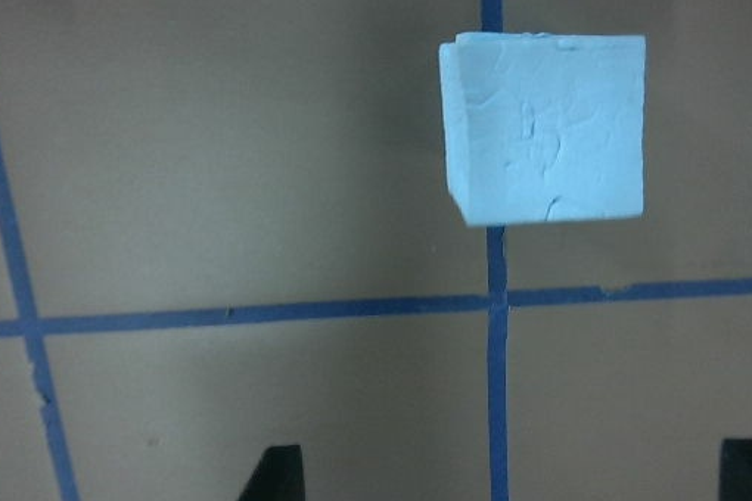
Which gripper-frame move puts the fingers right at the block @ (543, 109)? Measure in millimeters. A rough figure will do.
right: 15 mm, up: 83 mm and forward: 64 mm

